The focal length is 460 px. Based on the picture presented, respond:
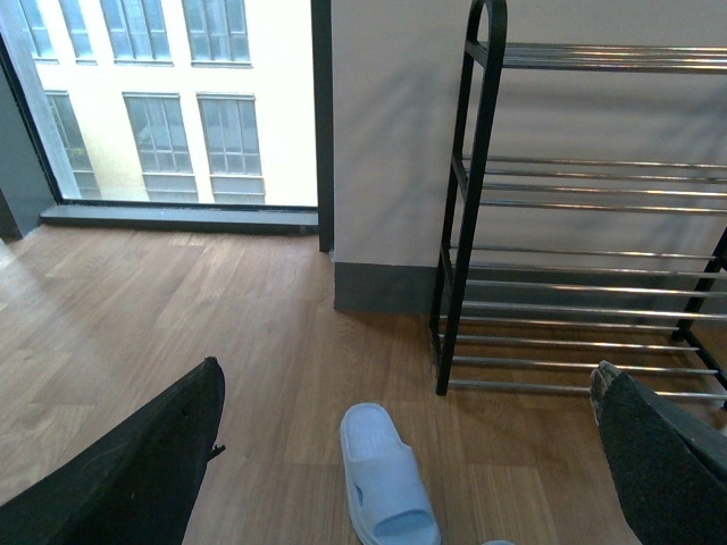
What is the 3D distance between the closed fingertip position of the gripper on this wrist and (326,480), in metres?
0.588

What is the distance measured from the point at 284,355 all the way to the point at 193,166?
88.7 cm

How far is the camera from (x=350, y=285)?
2.991 ft

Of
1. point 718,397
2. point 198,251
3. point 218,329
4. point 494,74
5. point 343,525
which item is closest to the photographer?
point 494,74

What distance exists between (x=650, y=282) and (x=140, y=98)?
4.600 ft

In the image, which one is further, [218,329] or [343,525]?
[218,329]

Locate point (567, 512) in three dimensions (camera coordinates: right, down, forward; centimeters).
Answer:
(26.8, 30.9, 59.0)

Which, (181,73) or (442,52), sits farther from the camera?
(181,73)

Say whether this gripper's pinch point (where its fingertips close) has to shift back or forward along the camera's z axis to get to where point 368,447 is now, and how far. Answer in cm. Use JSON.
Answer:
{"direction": "forward", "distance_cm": 50.8}

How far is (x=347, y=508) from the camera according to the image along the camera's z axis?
0.592m

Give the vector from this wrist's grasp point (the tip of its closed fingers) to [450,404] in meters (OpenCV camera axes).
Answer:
(0.132, 0.184, 0.630)

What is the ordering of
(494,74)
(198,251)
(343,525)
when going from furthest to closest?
(198,251)
(343,525)
(494,74)

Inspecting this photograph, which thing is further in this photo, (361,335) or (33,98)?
(33,98)

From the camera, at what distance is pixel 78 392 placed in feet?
2.478

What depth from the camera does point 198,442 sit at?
86 millimetres

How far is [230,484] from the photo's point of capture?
0.619 metres

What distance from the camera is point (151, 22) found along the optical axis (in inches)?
48.51

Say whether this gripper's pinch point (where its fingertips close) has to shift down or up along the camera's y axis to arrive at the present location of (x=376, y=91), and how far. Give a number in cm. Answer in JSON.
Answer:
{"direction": "up", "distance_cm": 29.9}

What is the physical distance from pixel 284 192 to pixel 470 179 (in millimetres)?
1033

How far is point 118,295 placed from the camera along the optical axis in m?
1.003

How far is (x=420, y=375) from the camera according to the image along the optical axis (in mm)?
783

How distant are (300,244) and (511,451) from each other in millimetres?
742

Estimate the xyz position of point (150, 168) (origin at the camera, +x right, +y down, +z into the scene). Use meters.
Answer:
(-0.685, -0.351, 1.451)

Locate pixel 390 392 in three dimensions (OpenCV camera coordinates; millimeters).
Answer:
(44, 190, 752)

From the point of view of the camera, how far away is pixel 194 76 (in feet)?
4.265

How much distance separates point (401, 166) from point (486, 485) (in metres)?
0.499

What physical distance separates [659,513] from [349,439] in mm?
582
